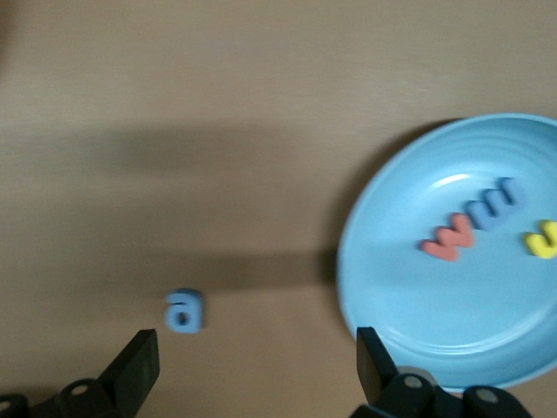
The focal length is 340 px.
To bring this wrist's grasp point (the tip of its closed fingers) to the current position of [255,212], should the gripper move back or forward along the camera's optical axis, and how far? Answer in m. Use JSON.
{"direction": "forward", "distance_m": 0.076}

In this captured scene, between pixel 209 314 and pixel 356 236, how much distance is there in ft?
0.417

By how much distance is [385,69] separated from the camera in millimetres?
219

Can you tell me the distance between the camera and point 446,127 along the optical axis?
206mm

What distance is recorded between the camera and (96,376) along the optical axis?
0.884 ft

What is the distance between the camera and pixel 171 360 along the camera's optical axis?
0.875ft

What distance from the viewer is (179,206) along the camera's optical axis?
23.9 cm

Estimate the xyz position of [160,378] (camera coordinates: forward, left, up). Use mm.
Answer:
(270, 97, -136)

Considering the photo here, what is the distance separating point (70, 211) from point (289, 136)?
16.4 centimetres

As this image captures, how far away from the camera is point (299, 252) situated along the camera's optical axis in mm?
247

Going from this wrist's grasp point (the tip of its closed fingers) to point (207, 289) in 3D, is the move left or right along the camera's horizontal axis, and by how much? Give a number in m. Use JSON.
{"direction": "left", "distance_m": 0.044}

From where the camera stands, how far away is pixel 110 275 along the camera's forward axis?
25.0 cm

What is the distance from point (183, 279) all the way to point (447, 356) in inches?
8.33

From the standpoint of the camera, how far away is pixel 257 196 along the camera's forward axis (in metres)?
0.237

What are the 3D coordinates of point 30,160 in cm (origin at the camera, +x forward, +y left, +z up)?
(23.0, 17.3, 3.4)

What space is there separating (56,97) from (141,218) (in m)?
0.096

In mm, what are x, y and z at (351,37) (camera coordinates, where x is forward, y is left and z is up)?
(215, -45, 111)

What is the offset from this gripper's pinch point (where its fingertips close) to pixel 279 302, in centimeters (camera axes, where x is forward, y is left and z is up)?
(9.2, -1.0, -1.0)

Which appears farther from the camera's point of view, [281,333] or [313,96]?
[281,333]

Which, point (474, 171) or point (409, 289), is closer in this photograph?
point (474, 171)

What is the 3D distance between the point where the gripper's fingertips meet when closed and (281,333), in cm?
10.5

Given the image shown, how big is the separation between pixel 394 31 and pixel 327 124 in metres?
0.071

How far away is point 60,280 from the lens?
9.86 inches

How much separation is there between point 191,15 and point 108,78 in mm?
68
